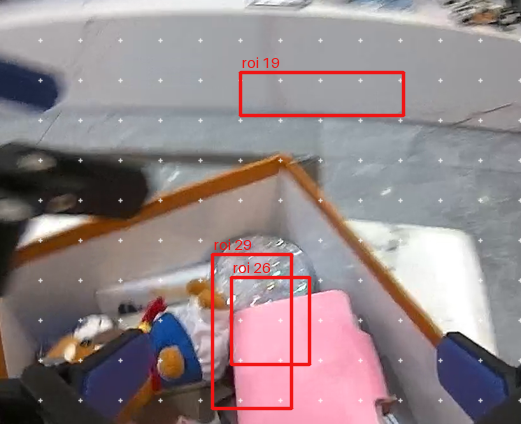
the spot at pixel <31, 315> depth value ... 28.9 cm
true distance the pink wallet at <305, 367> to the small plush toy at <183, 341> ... 6.8 cm
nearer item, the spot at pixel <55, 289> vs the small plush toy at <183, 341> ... the small plush toy at <183, 341>
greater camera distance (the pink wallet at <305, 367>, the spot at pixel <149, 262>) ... the spot at pixel <149, 262>
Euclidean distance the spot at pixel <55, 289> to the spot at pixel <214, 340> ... 11.7 cm
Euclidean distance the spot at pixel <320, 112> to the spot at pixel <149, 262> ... 115.6 cm
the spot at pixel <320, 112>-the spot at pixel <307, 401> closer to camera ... the spot at pixel <307, 401>
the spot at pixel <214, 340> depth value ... 26.4 cm
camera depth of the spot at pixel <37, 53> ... 131.4 cm
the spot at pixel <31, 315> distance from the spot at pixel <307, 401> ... 19.3 cm
